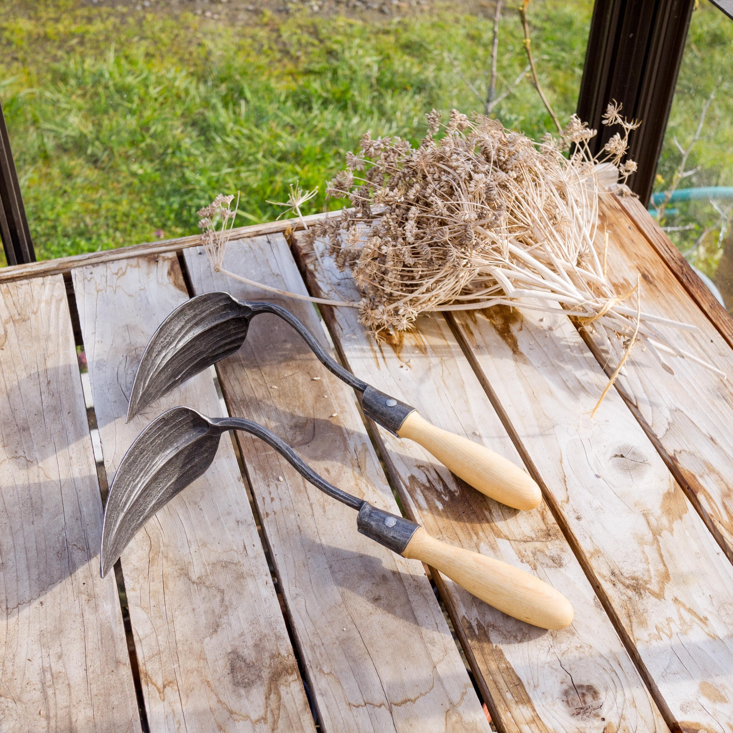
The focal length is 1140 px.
**Tell me how wide the korean hand plow seen at [401, 535] is.**
6.6 centimeters

**How wide does the hand have to open to take the wooden handle seen at [495, 581]?**
2.4 centimeters

**Identify the one closer to the camera: the bundle of dried stalks seen at [481, 229] or the wooden handle seen at [495, 581].**
the wooden handle

**Estimate the dried plant stem seen at [627, 348]'s real width, not how big it looks in the image.**
0.3 centimeters

**In terms of depth, which comes first from the camera: the korean hand plow seen at [401, 535] or the dried plant stem seen at [627, 348]?**
the korean hand plow

**Please, the length of the wooden handle seen at [495, 581]?**
10.0 centimeters

**Okay, and how long is the korean hand plow seen at [401, 535]?**
27.0 centimeters

